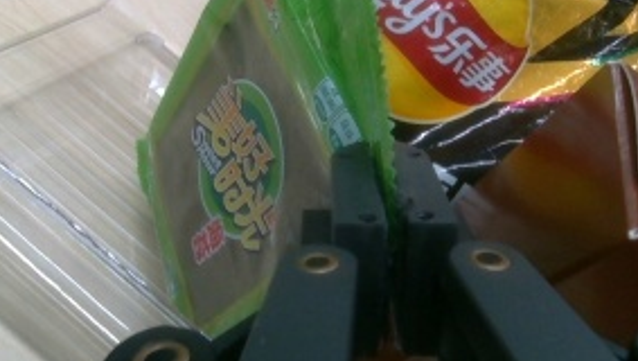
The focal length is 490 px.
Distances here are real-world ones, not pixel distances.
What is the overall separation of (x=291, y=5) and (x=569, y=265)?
0.09 meters

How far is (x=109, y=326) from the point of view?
0.695 ft

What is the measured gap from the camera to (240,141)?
0.16 m

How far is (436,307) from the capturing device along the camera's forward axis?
0.08 meters

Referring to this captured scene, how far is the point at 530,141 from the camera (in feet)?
0.30

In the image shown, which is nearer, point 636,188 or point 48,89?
point 636,188

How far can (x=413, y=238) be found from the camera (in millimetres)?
75

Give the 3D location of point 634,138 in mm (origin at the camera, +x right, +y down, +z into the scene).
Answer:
(47, -6, 71)

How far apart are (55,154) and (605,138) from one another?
0.24 m

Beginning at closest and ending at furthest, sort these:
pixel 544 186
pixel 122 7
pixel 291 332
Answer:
pixel 291 332 < pixel 544 186 < pixel 122 7

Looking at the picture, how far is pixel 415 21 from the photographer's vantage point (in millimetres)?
135

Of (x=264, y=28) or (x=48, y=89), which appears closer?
(x=264, y=28)

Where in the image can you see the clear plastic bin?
(23, 107)

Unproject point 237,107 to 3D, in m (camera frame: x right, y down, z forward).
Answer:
(-0.026, -0.024, 0.160)

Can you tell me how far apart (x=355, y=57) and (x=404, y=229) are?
0.123ft

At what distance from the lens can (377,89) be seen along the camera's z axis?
0.292ft

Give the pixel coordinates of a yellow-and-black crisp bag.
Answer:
(485, 5)

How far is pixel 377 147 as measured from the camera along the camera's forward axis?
0.09 m

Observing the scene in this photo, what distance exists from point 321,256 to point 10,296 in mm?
188
